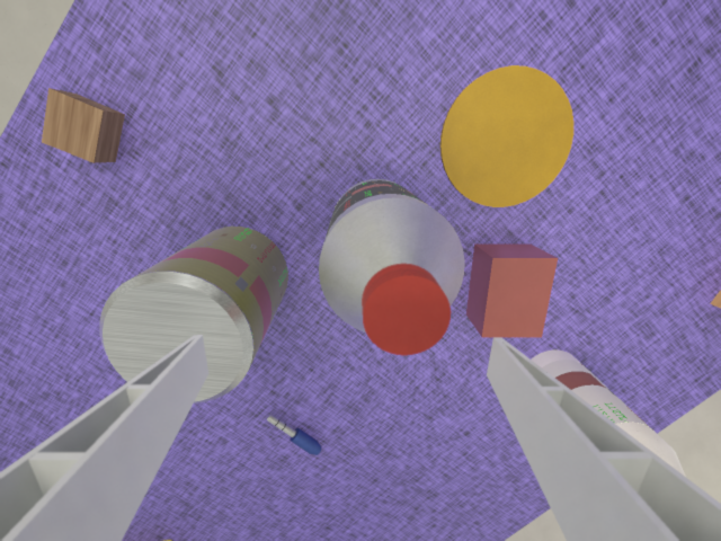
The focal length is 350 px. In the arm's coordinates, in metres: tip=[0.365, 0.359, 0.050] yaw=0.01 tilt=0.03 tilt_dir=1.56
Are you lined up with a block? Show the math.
Block: at (509, 290)
Spot straight below the gripper: (350, 313)
Gap right in the picture ≈ 0.111 m
Gap up in the picture ≈ -0.022 m (measured parallel to the ground, though from here the point appears above the landing spot)
Picture right, in the arm's axes = (cos(yaw), sin(yaw)) = (cos(0.01), sin(0.01)) = (1.000, 0.010)
Picture up, in the arm's axes = (-sin(yaw), cos(yaw)) = (-0.010, 1.000)
Move = gap right × picture right + gap up × picture up = 0.111 × (1.000, 0.010) + (-0.022) × (-0.010, 1.000) = (0.111, -0.021) m
Goal = tip + move = (0.365, 0.359) + (0.111, -0.021) = (0.476, 0.338) m
Distance to move = √(0.111² + (-0.021)²) = 0.113 m
Lined up (within 0.02 m)? 0.113 ≥ 0.02, so no
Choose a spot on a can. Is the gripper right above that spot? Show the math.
Can: at (198, 299)
Spot straight below the gripper: (350, 313)
Gap right in the picture ≈ -0.070 m
Gap up in the picture ≈ 0.001 m
Picture right, in the arm's axes = (cos(yaw), sin(yaw)) = (cos(0.01), sin(0.01)) = (1.000, 0.010)
Picture up, in the arm's axes = (-sin(yaw), cos(yaw)) = (-0.010, 1.000)
Move = gap right × picture right + gap up × picture up = -0.070 × (1.000, 0.010) + 0.001 × (-0.010, 1.000) = (-0.070, 0.000) m
Goal = tip + move = (0.365, 0.359) + (-0.070, 0.000) = (0.295, 0.359) m
Distance to move = √((-0.070)² + 0.000²) = 0.070 m
Lined up (within 0.02 m)? 0.070 ≥ 0.02, so no
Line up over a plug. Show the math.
Plug: at (297, 436)
Spot straight below the gripper: (350, 313)
Gap right in the picture ≈ -0.045 m
Gap up in the picture ≈ -0.177 m
Picture right, in the arm's axes = (cos(yaw), sin(yaw)) = (cos(0.01), sin(0.01)) = (1.000, 0.010)
Picture up, in the arm's axes = (-sin(yaw), cos(yaw)) = (-0.010, 1.000)
Move = gap right × picture right + gap up × picture up = -0.045 × (1.000, 0.010) + (-0.177) × (-0.010, 1.000) = (-0.043, -0.177) m
Goal = tip + move = (0.365, 0.359) + (-0.043, -0.177) = (0.322, 0.182) m
Distance to move = √((-0.043)² + (-0.177)²) = 0.182 m
Lined up before moving (within 0.02 m)? 0.182 ≥ 0.02, so no
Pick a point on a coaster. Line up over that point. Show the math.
Coaster: at (507, 136)
Spot straight below the gripper: (350, 313)
Gap right in the picture ≈ 0.108 m
Gap up in the picture ≈ 0.078 m
Picture right, in the arm's axes = (cos(yaw), sin(yaw)) = (cos(0.01), sin(0.01)) = (1.000, 0.010)
Picture up, in the arm's axes = (-sin(yaw), cos(yaw)) = (-0.010, 1.000)
Move = gap right × picture right + gap up × picture up = 0.108 × (1.000, 0.010) + 0.078 × (-0.010, 1.000) = (0.107, 0.079) m
Goal = tip + move = (0.365, 0.359) + (0.107, 0.079) = (0.472, 0.438) m
Distance to move = √(0.107² + 0.079²) = 0.133 m
Lined up before moving (within 0.02 m)? 0.133 ≥ 0.02, so no
